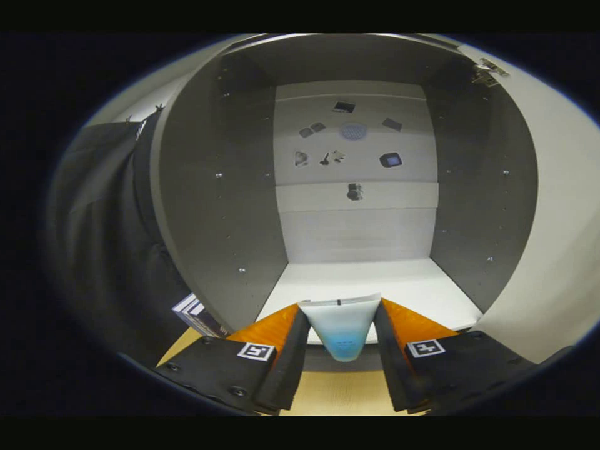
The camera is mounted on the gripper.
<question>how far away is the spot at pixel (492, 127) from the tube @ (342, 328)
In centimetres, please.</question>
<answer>35.9 cm.</answer>
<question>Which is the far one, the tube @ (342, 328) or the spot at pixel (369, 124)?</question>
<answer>The spot at pixel (369, 124).</answer>
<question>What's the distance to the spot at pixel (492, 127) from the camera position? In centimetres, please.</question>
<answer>16.3 cm.</answer>
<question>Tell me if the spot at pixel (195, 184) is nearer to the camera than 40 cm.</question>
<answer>Yep.</answer>
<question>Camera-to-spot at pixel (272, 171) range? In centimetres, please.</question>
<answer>46.5 cm.</answer>
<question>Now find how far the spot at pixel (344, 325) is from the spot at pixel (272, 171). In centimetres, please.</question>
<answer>41.6 cm.</answer>
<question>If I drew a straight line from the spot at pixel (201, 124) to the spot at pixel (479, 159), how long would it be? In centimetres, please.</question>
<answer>41.4 cm.</answer>
